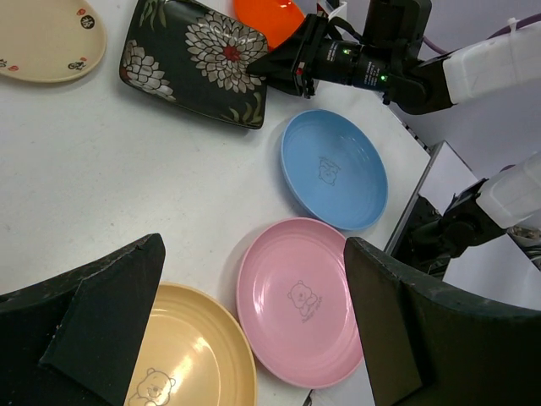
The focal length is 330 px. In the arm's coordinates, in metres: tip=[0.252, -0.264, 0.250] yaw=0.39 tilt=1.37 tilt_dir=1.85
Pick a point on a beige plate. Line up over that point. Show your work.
Beige plate: at (196, 359)
Going straight down, the gripper lands at: (152, 311)
Offset right in the picture ≈ 0.050 m
Offset up in the picture ≈ -0.043 m
Picture right, in the arm's axes = (cos(yaw), sin(yaw)) = (cos(0.39), sin(0.39)) = (0.925, 0.380)
Picture up, in the arm's axes = (-sin(yaw), cos(yaw)) = (-0.380, 0.925)
Move = offset right × picture right + offset up × picture up = 0.050 × (0.925, 0.380) + (-0.043) × (-0.380, 0.925) = (0.063, -0.021) m
Target = tip + move = (0.252, -0.264) + (0.063, -0.021) = (0.315, -0.285) m
Distance to move = √(0.063² + (-0.021)²) = 0.066 m
Lined up already (within 0.02 m)? 0.066 ≥ 0.02, so no
